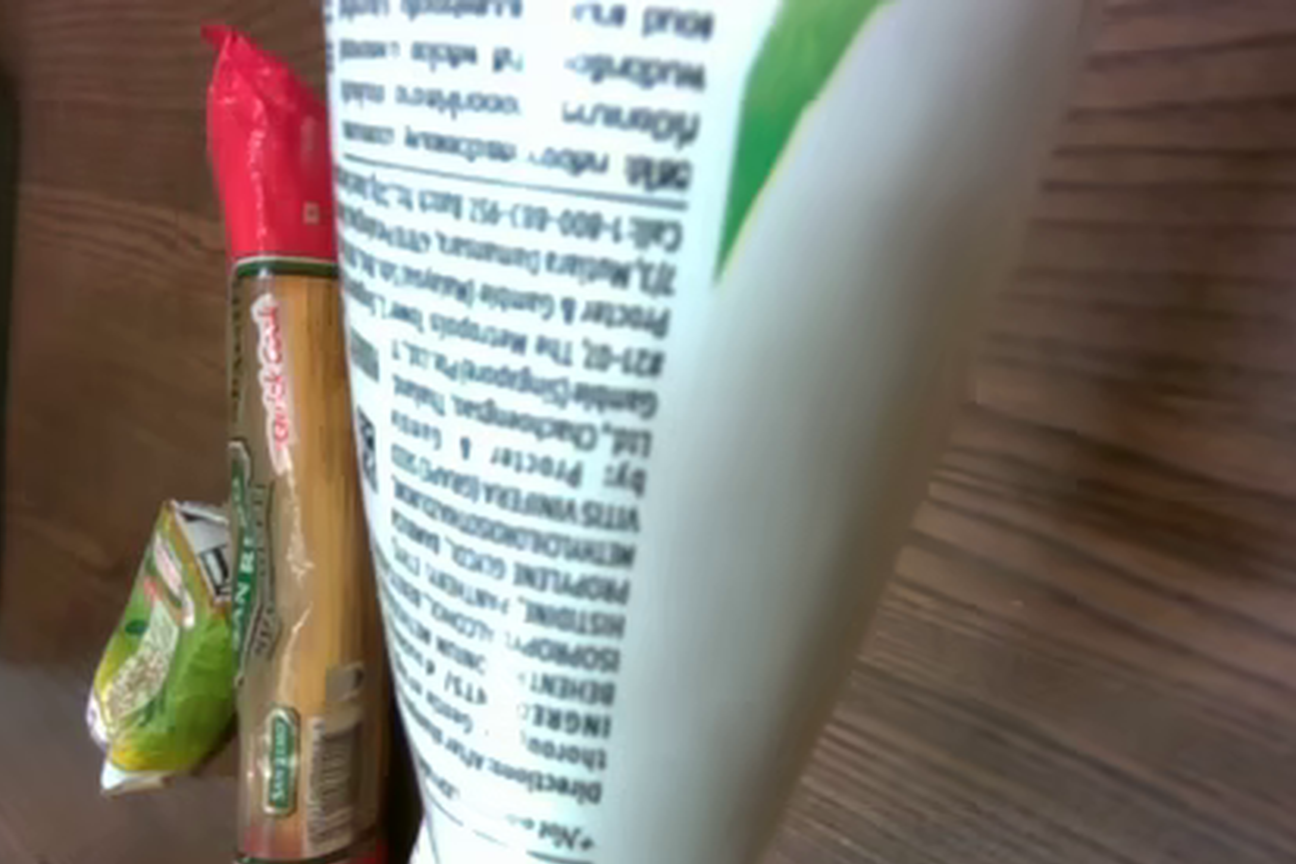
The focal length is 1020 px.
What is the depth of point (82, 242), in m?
0.483
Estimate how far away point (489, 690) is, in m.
0.056
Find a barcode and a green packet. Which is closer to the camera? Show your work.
Barcode: at (336, 746), depth ≈ 31.0 cm
Green packet: at (161, 693), depth ≈ 39.2 cm
Depths: 31.0 < 39.2
Answer: barcode
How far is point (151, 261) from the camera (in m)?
0.442
